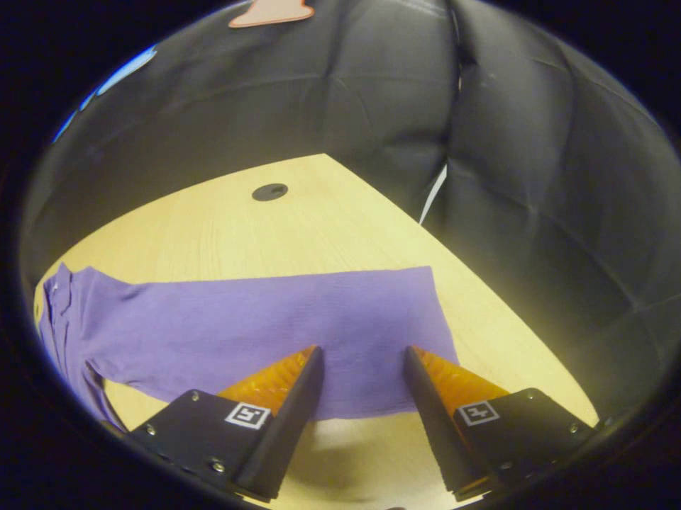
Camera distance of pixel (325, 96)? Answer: 37.3cm
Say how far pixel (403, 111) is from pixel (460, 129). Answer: 14.6cm
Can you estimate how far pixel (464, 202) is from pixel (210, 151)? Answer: 61.5cm
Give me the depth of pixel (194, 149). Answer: 37.4cm
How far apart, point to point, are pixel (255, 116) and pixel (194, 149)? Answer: 15.6cm
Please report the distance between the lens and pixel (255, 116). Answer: 36.9cm
